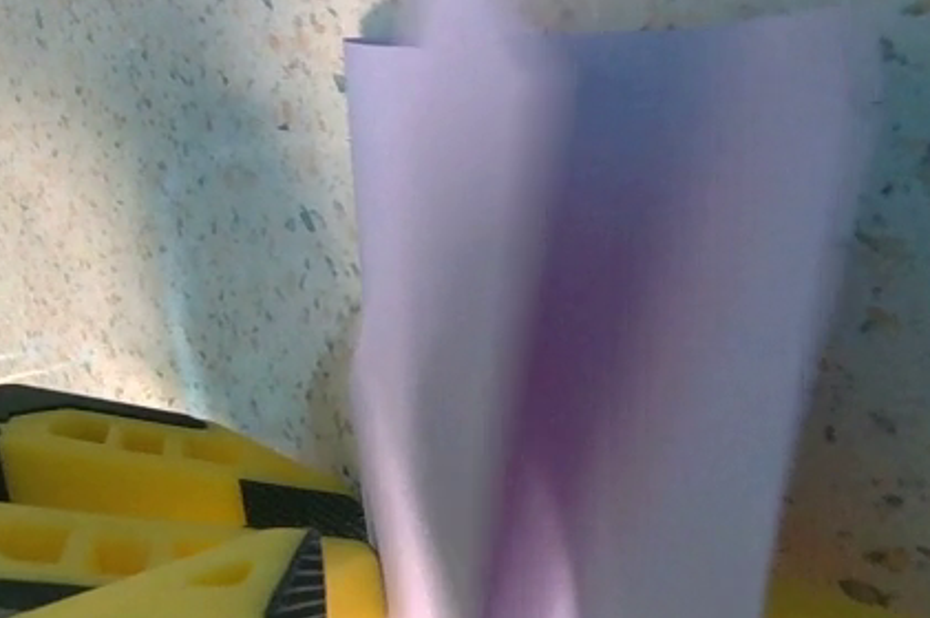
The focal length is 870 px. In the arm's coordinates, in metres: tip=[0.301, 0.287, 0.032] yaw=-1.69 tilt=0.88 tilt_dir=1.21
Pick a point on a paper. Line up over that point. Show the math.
Paper: at (610, 265)
Spot straight below the gripper: (556, 515)
Offset right in the picture ≈ 0.004 m
Offset up in the picture ≈ 0.031 m
Picture right, in the arm's axes = (cos(yaw), sin(yaw)) = (cos(-1.69), sin(-1.69)) = (-0.119, -0.993)
Picture up, in the arm's axes = (-sin(yaw), cos(yaw)) = (0.993, -0.119)
Move = offset right * picture right + offset up * picture up = 0.004 * (-0.119, -0.993) + 0.031 * (0.993, -0.119) = (0.030, -0.008) m
Goal = tip + move = (0.301, 0.287) + (0.030, -0.008) = (0.331, 0.279) m
Length of the move = sqrt(0.030^2 + (-0.008)^2) = 0.031 m
Lined up to begin with (within 0.02 m)? 0.031 >= 0.02, so no
